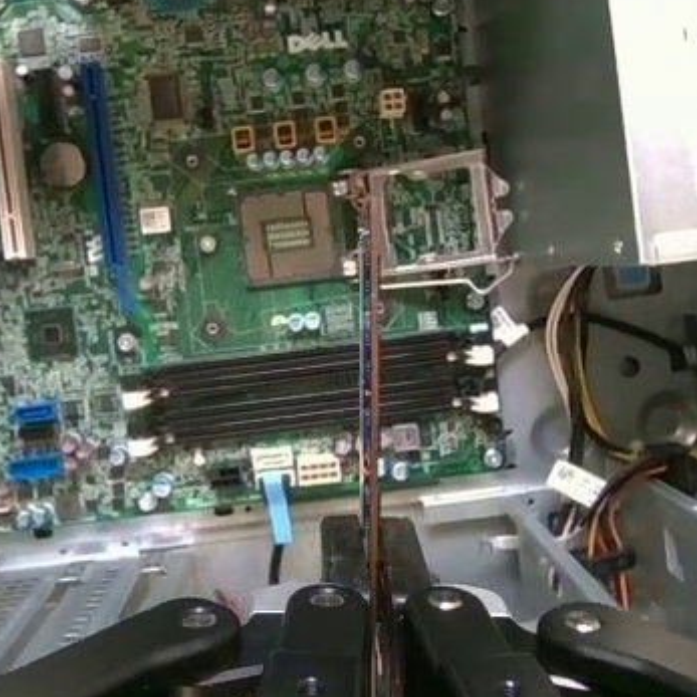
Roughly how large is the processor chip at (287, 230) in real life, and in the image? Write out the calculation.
Real size ≈ 3.9 cm
Edges: (283, 193), (293, 281)
Size in the image = √((293 − 283)² + (281 − 193)²) = 89 px
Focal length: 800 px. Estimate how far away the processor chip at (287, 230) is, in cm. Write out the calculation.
Distance = focal length × real size ÷ size in the image = 800 × 3.9 ÷ 89 = 35.1 cm
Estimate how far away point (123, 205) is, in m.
0.354
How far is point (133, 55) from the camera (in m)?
0.353
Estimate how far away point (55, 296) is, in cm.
35.5
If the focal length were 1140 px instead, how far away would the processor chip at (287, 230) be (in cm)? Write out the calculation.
Distance = focal length × real size ÷ size in the image = 1140 × 3.9 ÷ 89 = 50.0 cm
